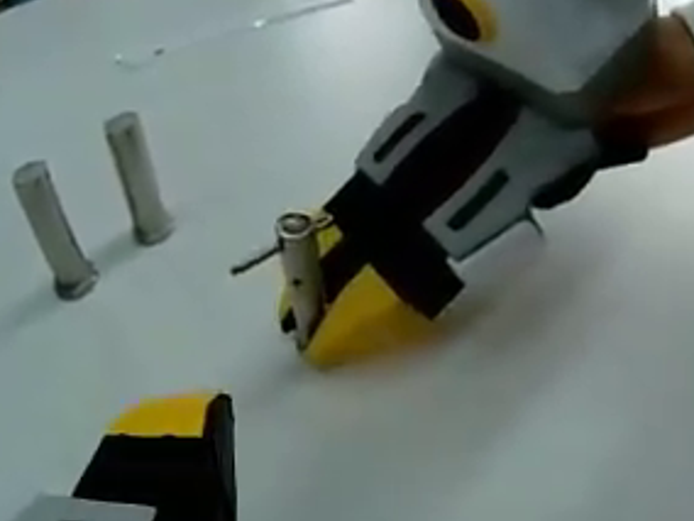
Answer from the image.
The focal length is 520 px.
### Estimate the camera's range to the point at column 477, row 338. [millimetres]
208 millimetres

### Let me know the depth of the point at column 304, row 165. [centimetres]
31.0 centimetres

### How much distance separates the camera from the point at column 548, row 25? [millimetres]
128 millimetres

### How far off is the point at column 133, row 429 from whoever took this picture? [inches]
3.7 inches

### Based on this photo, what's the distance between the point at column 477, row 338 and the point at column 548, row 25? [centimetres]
12.8 centimetres

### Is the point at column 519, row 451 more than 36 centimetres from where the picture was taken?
no

